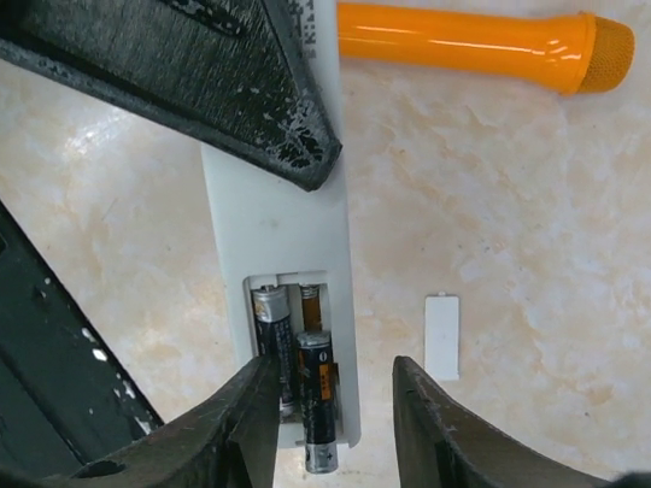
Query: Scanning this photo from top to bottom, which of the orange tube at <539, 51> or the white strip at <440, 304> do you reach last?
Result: the white strip
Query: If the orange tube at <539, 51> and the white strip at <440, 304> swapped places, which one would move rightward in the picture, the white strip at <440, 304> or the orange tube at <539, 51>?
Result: the white strip
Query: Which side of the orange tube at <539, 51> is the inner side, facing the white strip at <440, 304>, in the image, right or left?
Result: left
